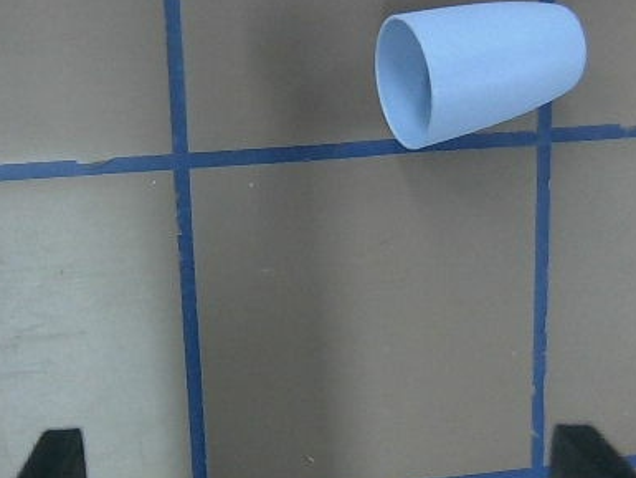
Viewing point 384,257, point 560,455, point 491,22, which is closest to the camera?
point 560,455

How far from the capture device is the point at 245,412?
0.510m

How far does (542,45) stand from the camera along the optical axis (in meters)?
0.448

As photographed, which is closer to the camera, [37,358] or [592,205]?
[37,358]

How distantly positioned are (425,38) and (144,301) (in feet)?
0.760

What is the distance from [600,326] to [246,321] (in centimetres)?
24.8

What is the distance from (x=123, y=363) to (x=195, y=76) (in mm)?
186

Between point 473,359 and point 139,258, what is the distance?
0.236m

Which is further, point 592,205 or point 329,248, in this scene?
point 592,205

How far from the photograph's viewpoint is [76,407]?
0.486 meters

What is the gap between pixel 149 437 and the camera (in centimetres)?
49.9

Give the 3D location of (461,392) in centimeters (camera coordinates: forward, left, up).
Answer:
(54.0, -9.8, -10.6)

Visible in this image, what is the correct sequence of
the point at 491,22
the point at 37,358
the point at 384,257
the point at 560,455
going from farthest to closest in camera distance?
1. the point at 384,257
2. the point at 37,358
3. the point at 491,22
4. the point at 560,455

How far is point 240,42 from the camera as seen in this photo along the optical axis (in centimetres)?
47.4

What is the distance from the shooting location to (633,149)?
0.538 metres

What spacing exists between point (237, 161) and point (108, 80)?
92mm

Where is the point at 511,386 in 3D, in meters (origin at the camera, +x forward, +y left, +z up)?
(0.547, -0.134, -0.102)

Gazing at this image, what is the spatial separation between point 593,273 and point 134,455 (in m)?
0.334

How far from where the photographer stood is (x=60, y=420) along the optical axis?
485 millimetres

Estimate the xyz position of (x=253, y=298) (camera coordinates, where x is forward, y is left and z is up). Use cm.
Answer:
(49.9, 4.2, -3.9)

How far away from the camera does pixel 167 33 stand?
0.464m

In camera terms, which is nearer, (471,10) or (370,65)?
(471,10)

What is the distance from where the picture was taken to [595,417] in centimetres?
56.4
